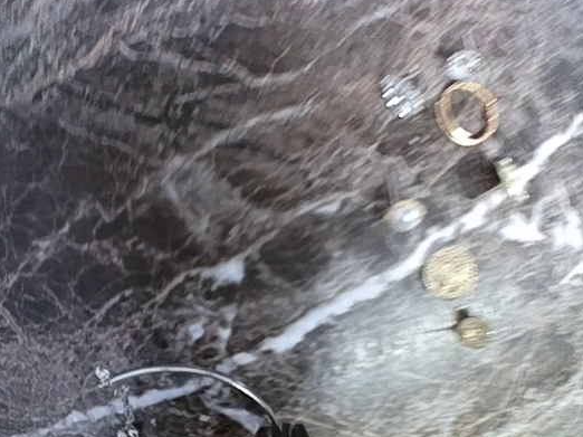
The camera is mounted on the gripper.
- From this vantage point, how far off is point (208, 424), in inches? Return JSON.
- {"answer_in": 4.0}
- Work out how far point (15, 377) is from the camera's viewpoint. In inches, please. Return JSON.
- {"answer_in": 3.7}
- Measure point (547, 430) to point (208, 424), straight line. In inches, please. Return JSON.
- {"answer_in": 5.5}
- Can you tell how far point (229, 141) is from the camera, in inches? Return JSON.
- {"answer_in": 4.0}
